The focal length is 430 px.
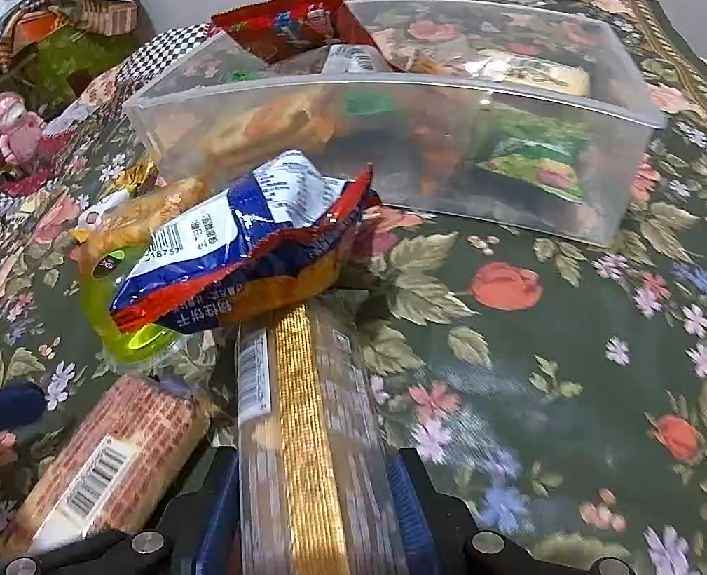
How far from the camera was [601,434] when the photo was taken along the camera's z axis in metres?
0.119

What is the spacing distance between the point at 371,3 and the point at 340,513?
311 millimetres

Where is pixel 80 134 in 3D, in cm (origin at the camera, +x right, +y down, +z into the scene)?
(-55.2, -34.5, 73.9)

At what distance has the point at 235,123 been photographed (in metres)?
0.195

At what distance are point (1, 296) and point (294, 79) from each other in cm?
26.3

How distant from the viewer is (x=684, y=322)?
0.456 feet

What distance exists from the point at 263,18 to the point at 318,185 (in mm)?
171

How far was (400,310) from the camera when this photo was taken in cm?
16.1

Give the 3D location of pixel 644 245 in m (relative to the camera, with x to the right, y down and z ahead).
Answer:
(0.138, -0.026, 0.172)

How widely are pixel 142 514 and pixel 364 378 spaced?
8.1 centimetres

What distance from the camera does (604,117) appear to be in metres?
0.130

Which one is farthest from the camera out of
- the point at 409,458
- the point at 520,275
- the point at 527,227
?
the point at 527,227

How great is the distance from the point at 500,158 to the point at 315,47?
0.145m

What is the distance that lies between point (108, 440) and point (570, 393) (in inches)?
6.17

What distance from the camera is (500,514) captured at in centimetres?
10.7

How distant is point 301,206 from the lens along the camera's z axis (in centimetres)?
11.7

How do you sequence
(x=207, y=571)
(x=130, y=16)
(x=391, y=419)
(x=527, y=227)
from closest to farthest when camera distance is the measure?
(x=207, y=571)
(x=391, y=419)
(x=527, y=227)
(x=130, y=16)

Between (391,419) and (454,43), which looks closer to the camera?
(391,419)

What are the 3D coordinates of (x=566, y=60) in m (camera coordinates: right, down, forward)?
(0.145, -0.159, 0.240)

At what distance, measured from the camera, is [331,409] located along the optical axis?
0.101 meters

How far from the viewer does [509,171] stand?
16.9 centimetres

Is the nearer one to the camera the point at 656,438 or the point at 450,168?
the point at 656,438

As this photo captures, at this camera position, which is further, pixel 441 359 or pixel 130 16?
pixel 130 16
